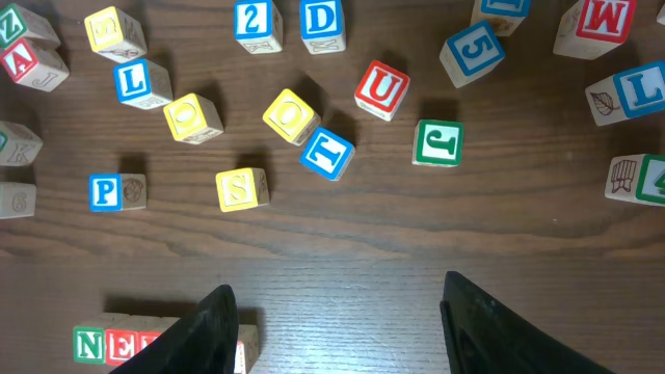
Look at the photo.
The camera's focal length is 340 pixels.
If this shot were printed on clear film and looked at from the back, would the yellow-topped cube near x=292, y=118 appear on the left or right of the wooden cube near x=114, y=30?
left
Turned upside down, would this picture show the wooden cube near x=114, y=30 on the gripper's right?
yes
